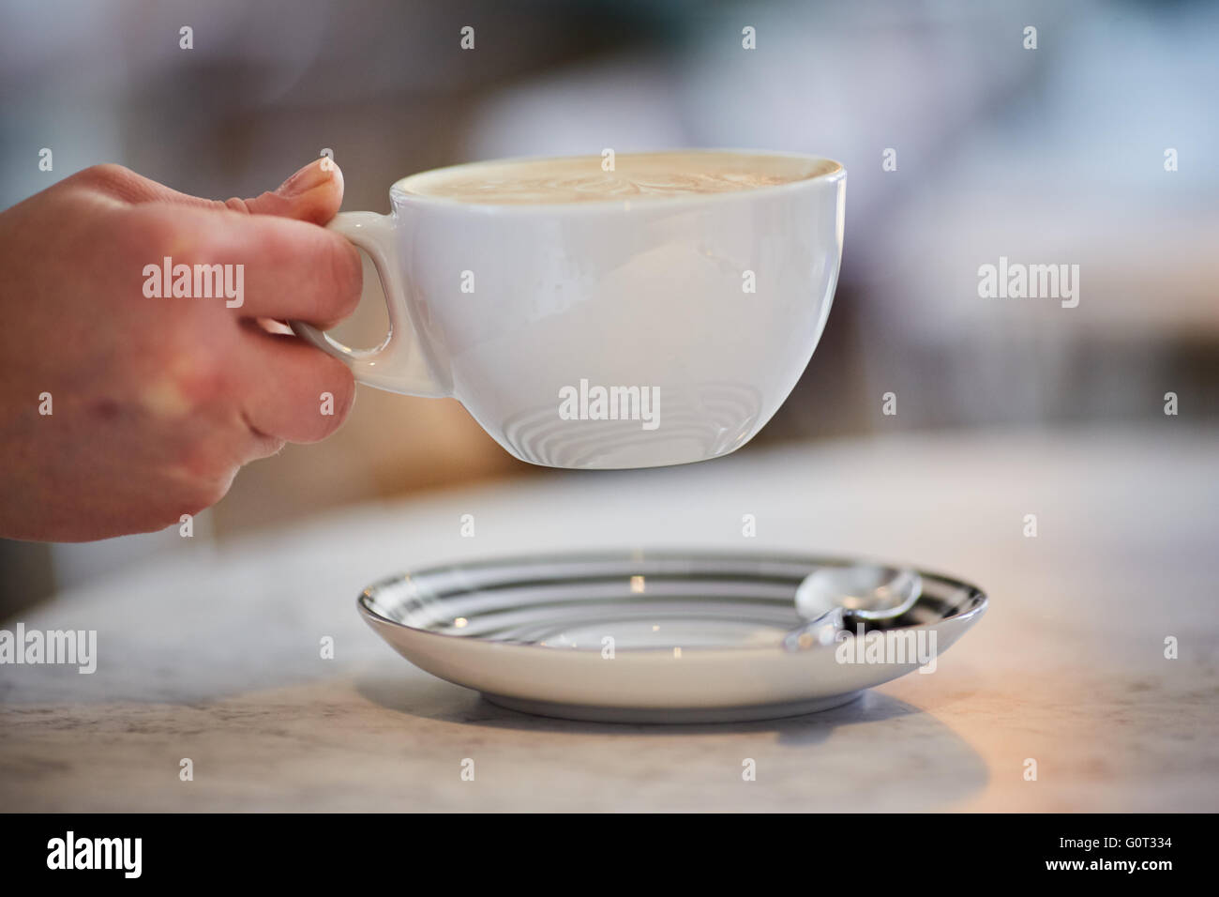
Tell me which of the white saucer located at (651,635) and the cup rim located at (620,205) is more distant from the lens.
The white saucer
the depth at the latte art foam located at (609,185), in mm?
Approximately 457 millimeters
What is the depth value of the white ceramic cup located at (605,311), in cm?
Approximately 40.7 centimeters
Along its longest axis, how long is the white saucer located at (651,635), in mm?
Approximately 154 millimeters
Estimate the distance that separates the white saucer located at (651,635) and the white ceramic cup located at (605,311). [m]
Approximately 0.129 meters
